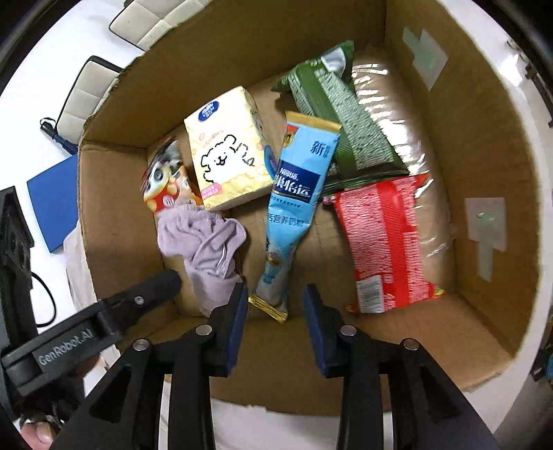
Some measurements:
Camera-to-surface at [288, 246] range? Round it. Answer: 6 in.
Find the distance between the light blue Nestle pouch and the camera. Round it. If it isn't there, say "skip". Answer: 6 in.
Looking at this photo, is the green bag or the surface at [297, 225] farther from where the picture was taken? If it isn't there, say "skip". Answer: The surface at [297, 225].
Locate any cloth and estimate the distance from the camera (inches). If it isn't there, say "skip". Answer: [204, 242], 6 in
